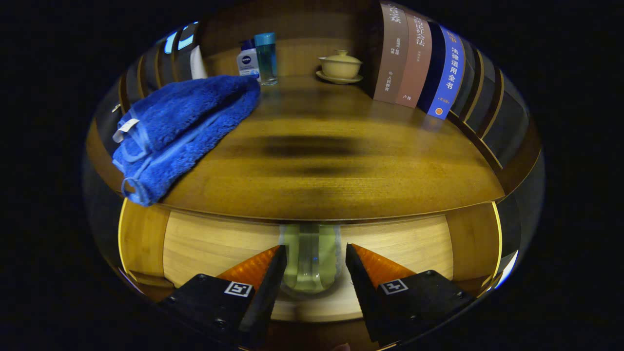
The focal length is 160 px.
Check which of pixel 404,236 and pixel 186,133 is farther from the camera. Pixel 404,236
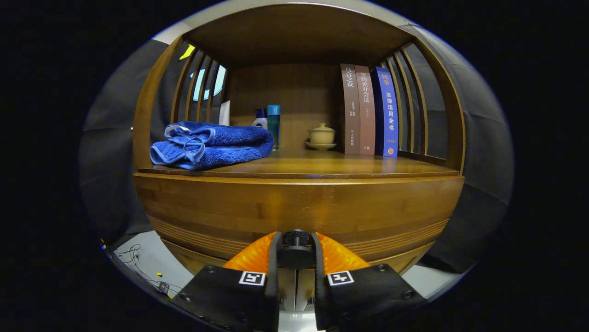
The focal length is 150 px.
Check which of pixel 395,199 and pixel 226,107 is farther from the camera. Pixel 226,107
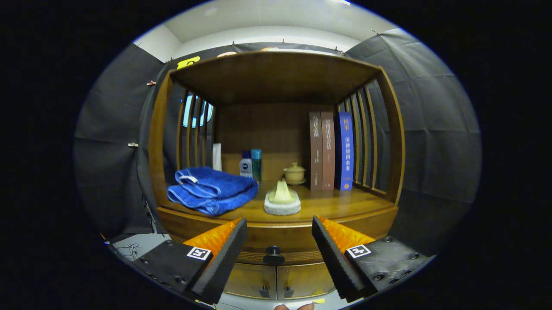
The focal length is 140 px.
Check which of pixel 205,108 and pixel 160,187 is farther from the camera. Pixel 205,108
